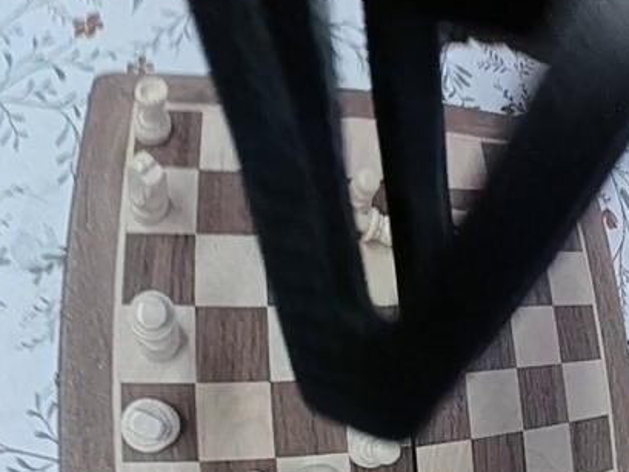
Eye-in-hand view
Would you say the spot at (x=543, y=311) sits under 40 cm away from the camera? yes
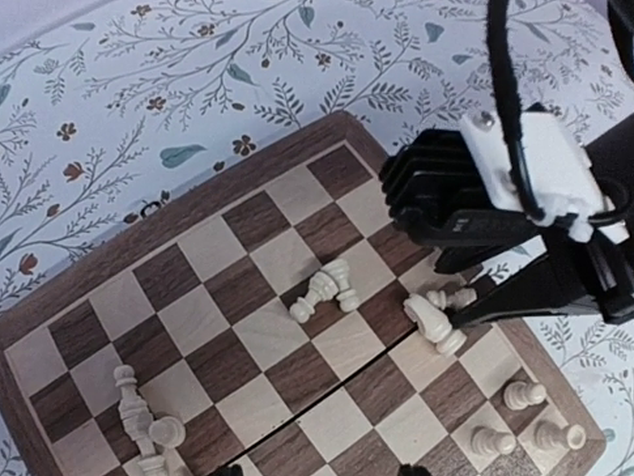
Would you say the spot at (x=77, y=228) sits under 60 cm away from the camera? yes
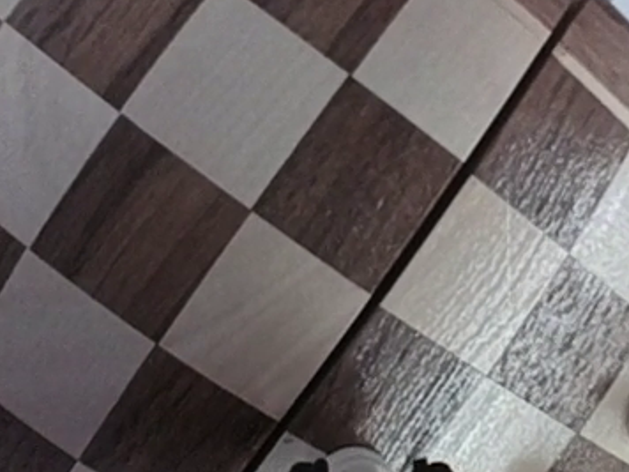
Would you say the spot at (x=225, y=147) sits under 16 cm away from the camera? yes
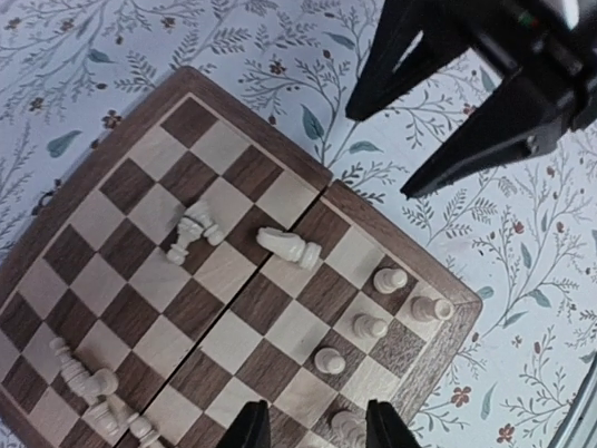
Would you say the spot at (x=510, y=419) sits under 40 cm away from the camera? yes
